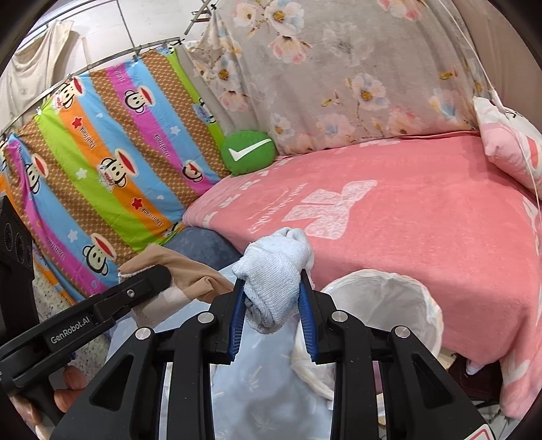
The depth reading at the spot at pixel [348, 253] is 40.4 centimetres.
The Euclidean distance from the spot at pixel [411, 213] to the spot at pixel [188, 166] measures 115.8 centimetres.
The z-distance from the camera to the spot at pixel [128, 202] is 90.9 centimetres.
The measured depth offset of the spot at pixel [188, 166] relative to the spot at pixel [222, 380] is 84.6 centimetres.
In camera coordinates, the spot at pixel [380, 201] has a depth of 47.8 centimetres.
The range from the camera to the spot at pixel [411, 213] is 39.3 centimetres.
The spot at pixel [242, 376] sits 30.3 centimetres from the camera.
